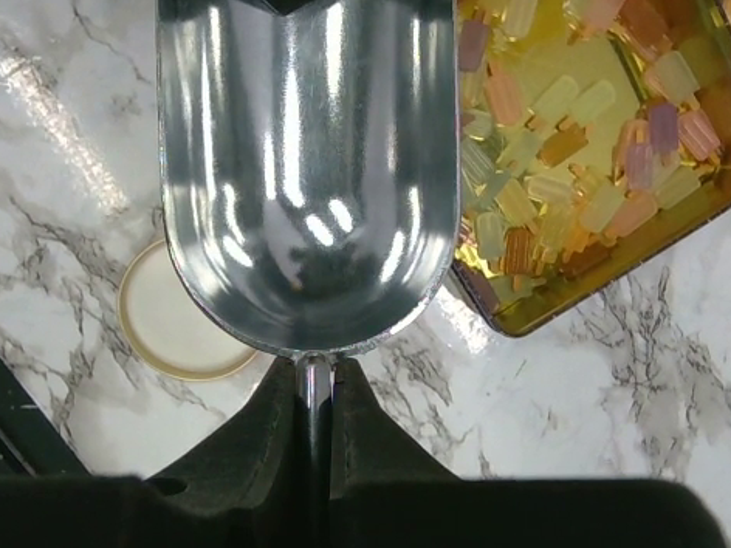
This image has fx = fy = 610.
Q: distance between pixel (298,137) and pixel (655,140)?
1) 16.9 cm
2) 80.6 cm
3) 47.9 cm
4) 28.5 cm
4) 28.5 cm
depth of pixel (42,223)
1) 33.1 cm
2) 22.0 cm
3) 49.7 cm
1) 33.1 cm
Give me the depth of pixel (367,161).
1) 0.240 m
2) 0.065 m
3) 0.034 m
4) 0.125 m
4) 0.125 m
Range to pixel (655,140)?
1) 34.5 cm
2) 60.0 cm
1) 34.5 cm
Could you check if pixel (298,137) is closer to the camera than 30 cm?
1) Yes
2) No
1) Yes
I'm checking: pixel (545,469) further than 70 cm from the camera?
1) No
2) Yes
1) No
